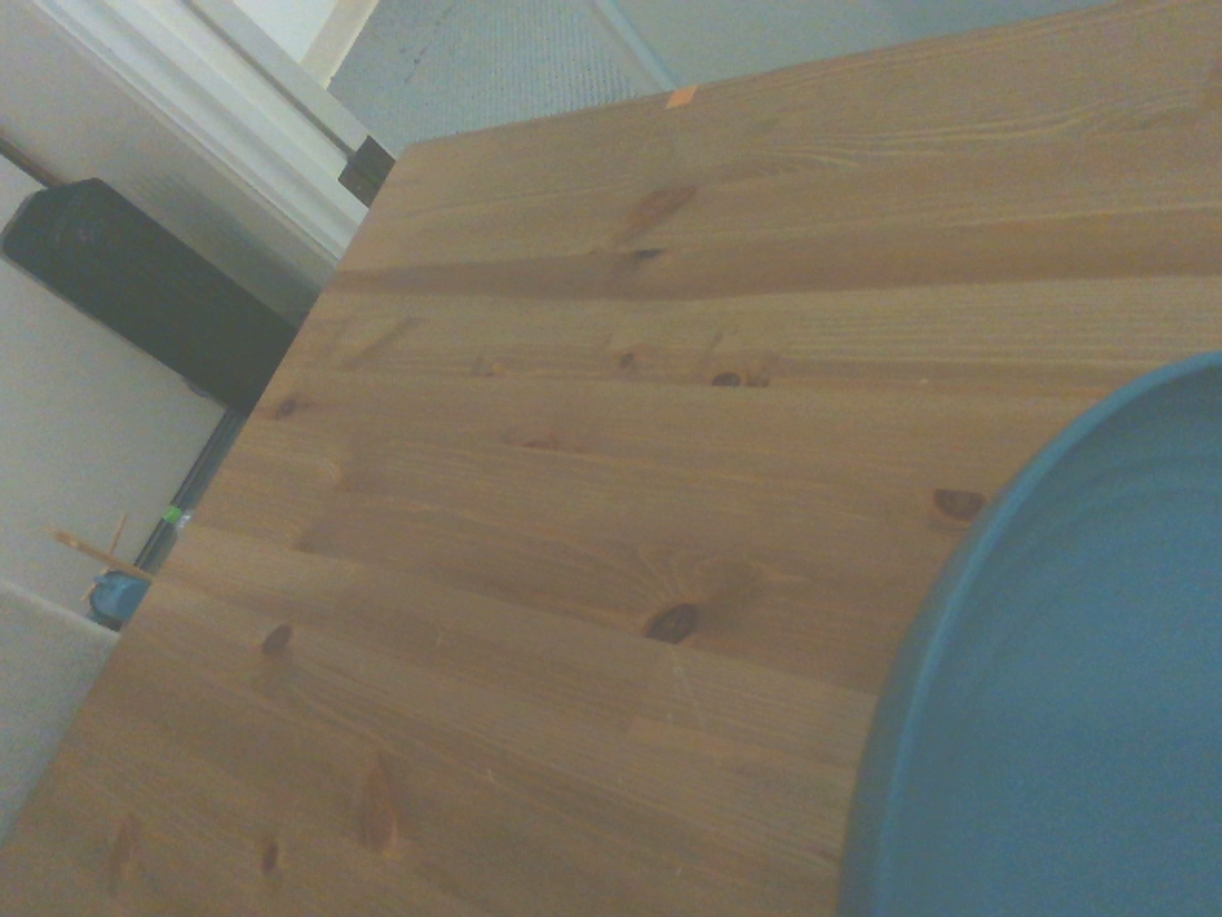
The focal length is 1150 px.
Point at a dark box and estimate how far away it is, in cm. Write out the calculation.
Pixel: (155, 285)
Edge pixels: (117, 334), (180, 241)
Span in the image = √((180 − 117)² + (334 − 241)²) = 112 px
Real span ≈ 22.6 cm
Distance from the camera = focal length × real span / span in the image = 1150 × 22.6 / 112 = 232.1 cm
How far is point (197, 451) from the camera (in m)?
2.56
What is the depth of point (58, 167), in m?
2.30
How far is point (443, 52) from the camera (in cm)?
313.2
